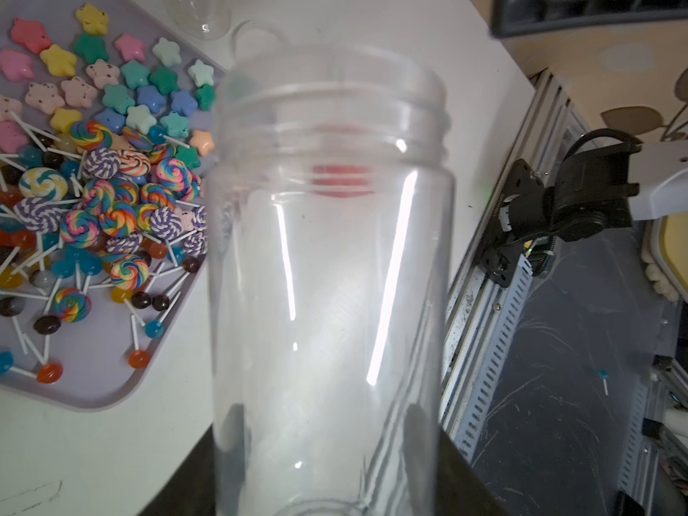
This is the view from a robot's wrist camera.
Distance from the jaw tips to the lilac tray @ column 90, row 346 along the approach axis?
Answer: 4.6in
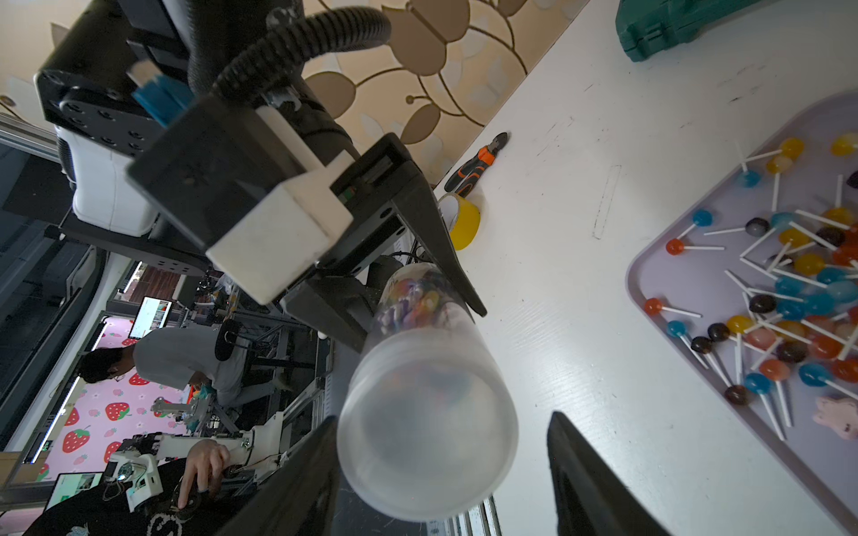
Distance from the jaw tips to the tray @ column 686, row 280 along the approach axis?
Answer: 7.0in
